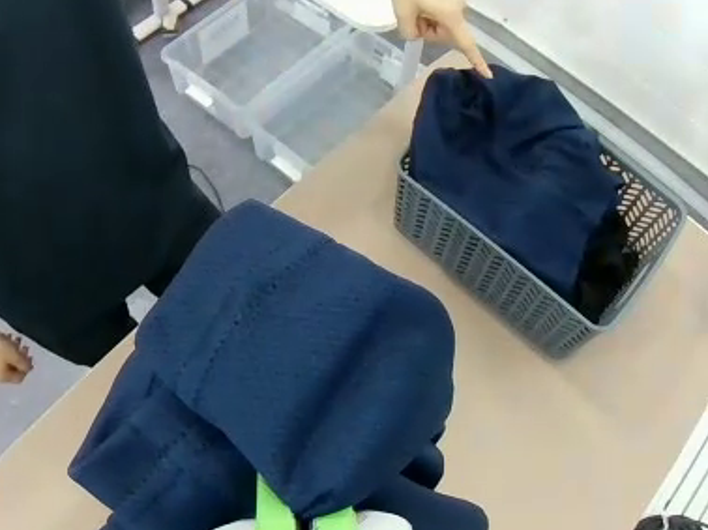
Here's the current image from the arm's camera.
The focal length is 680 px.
> width of the navy cloth at (502,150)?
25.7 centimetres.
> How far away does the navy cloth at (502,150) sit from the point where this was shot?
77.7 centimetres.
